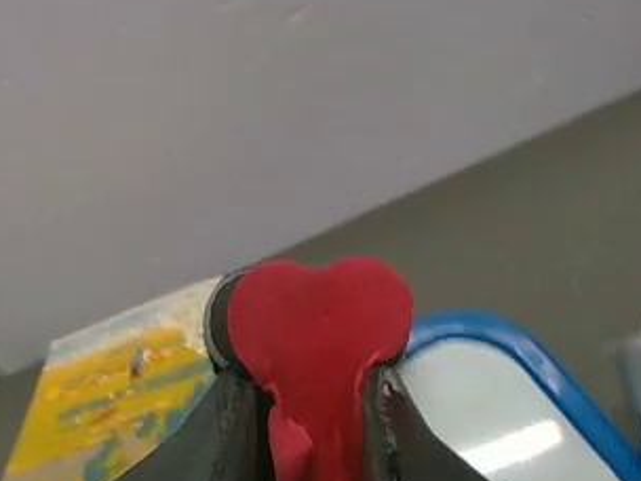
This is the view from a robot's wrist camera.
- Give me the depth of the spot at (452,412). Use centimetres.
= 15.8
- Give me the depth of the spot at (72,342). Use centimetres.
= 48.3
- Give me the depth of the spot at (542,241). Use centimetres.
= 39.7
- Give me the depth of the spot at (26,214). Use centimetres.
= 52.4
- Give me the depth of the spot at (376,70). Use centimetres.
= 48.7
